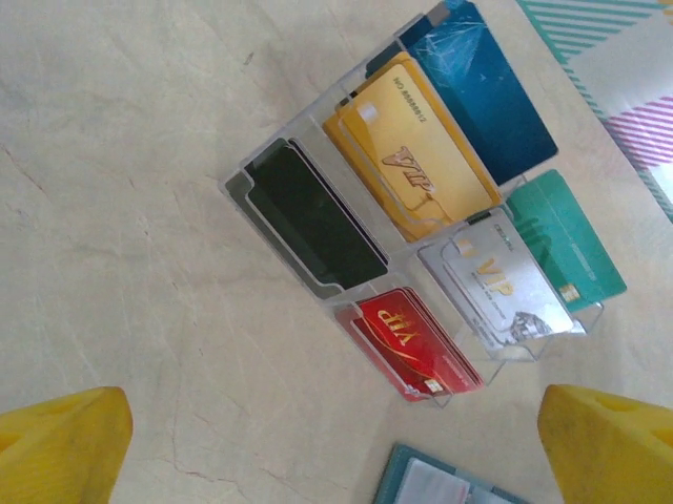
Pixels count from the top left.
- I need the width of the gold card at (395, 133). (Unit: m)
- 0.058 m
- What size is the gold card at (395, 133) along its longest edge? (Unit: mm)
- 87 mm
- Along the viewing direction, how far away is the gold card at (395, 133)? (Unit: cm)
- 20.9 cm
